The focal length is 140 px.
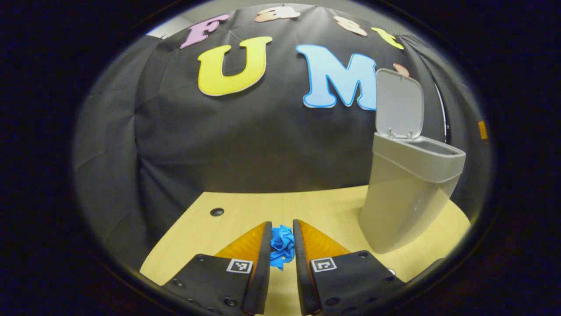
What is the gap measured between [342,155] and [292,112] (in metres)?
0.27

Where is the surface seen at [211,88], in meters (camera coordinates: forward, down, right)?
(0.448, -0.336, -0.280)

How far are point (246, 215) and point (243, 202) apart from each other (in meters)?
0.08

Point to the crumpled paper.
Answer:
[282,245]

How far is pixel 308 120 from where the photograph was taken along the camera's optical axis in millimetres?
484

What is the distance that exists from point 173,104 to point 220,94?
0.26m

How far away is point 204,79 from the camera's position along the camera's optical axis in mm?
434

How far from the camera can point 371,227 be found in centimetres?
28.0

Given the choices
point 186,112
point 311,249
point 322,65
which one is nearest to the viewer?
point 311,249

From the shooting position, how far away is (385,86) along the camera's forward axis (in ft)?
0.74

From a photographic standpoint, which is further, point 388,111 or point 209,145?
point 209,145

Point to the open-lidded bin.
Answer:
(408, 192)

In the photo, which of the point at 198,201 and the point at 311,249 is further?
the point at 198,201

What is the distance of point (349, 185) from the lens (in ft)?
1.87

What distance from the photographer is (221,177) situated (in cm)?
56.1

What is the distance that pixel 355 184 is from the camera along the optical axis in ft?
1.87

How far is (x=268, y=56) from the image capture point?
0.41 metres

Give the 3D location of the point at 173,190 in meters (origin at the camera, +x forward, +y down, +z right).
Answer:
(0.588, 0.182, -0.586)

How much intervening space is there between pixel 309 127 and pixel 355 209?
38.0cm

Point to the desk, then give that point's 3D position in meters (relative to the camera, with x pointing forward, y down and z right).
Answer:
(334, 206), at (0.462, 0.189, 0.196)
